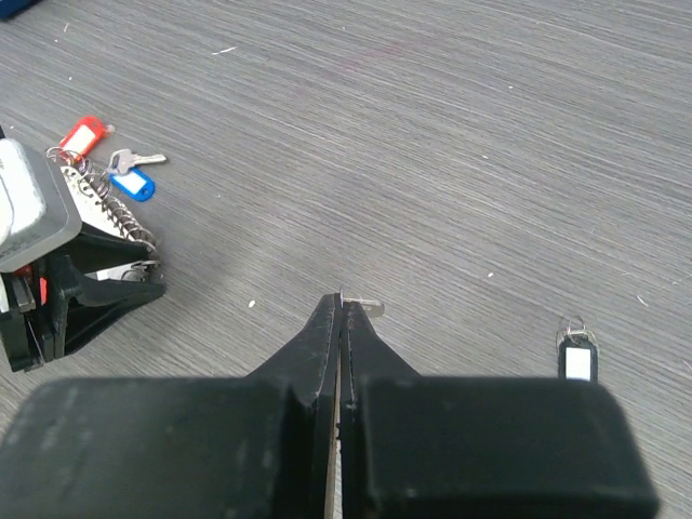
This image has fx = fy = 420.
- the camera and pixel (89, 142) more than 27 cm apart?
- yes
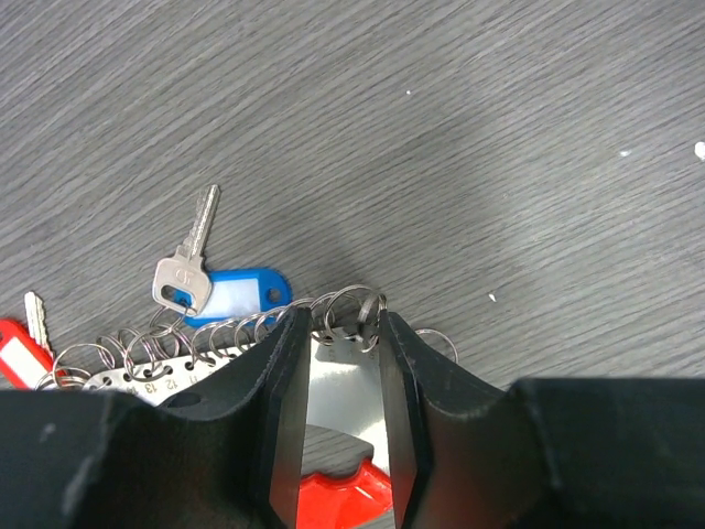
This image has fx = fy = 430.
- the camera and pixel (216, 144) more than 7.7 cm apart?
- yes
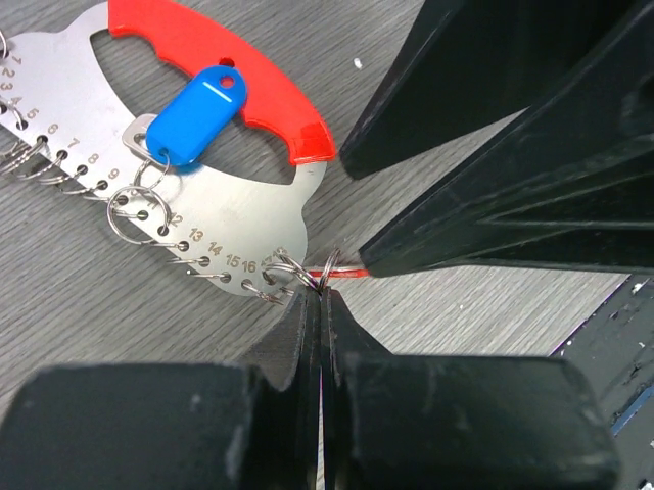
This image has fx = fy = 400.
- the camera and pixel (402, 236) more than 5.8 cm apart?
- yes
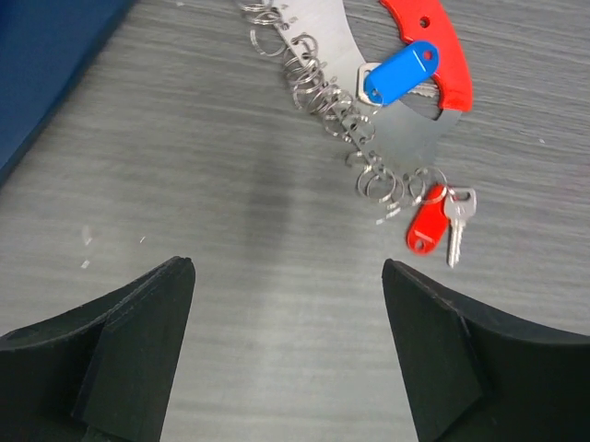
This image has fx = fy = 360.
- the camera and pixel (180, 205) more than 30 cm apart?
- no
